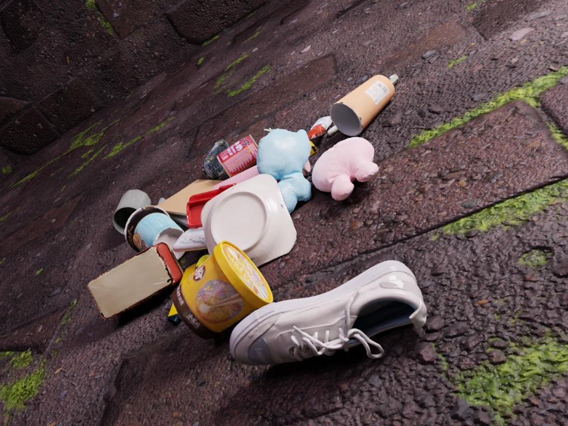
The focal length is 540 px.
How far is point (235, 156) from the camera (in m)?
1.224
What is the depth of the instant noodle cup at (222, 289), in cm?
82.1
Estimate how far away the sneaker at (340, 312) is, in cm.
64.5
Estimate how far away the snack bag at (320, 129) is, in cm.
116.3
